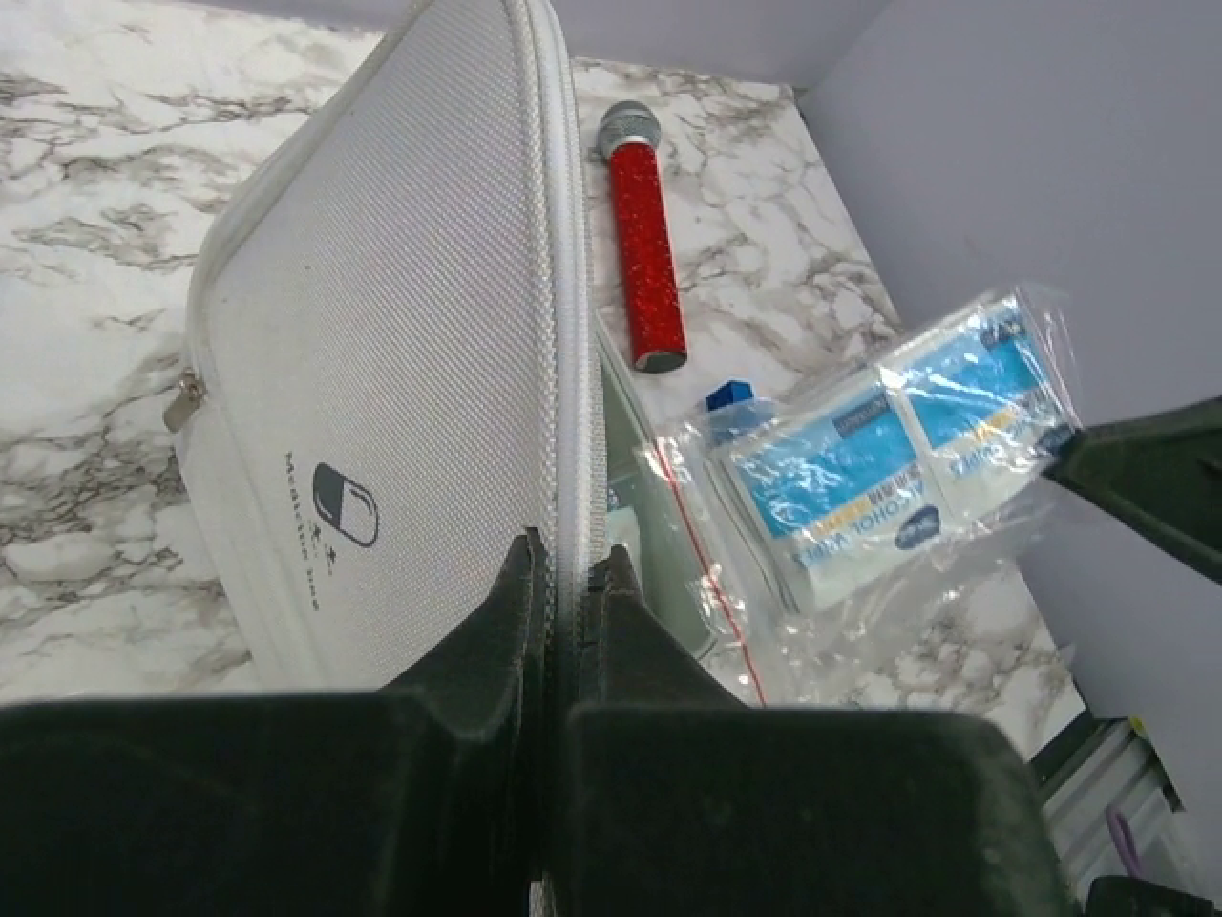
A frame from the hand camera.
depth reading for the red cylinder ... 550 mm
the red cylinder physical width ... 37 mm
